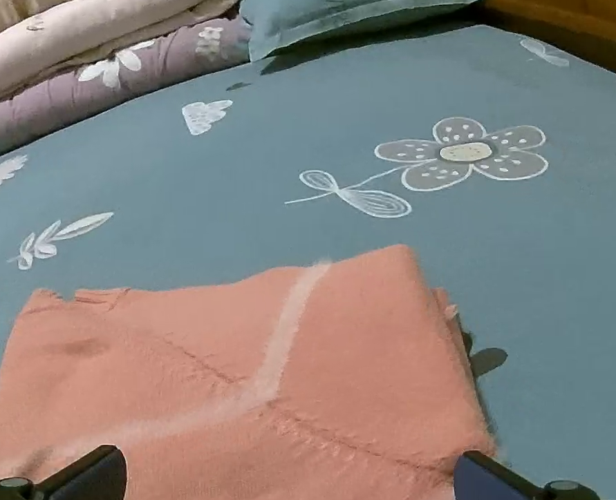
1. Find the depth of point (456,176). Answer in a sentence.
The camera is separated from point (456,176) by 41.2 centimetres.
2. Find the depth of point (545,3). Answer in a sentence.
The camera is separated from point (545,3) by 67.3 centimetres.
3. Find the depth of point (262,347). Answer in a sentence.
The camera is separated from point (262,347) by 23.0 centimetres.
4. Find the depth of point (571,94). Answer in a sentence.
The camera is separated from point (571,94) by 52.2 centimetres.
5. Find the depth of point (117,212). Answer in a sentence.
The camera is separated from point (117,212) by 48.8 centimetres.
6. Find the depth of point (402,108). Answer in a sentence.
The camera is separated from point (402,108) by 55.5 centimetres.
